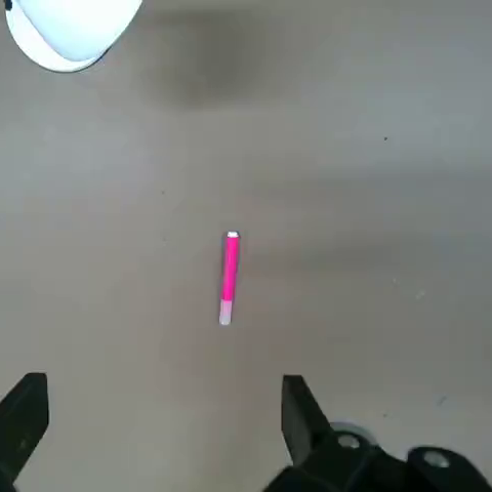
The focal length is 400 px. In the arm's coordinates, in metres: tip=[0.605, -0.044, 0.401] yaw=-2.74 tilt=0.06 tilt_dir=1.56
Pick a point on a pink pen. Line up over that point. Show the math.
Pink pen: at (231, 260)
Going straight down, the gripper lands at: (194, 236)
Error right in the image ≈ 0.051 m
Error up in the image ≈ -0.034 m
Image right, in the arm's axes = (cos(yaw), sin(yaw)) = (cos(-2.74), sin(-2.74)) = (-0.920, -0.391)
Image up, in the arm's axes = (-sin(yaw), cos(yaw)) = (0.391, -0.920)
Move = error right * image right + error up * image up = 0.051 * (-0.920, -0.391) + (-0.034) * (0.391, -0.920) = (-0.060, 0.011) m
Target = tip + move = (0.605, -0.044) + (-0.060, 0.011) = (0.545, -0.033) m
Length of the move = sqrt((-0.060)^2 + 0.011^2) = 0.061 m
Lined up before moving (within 0.02 m)? 0.061 >= 0.02, so no
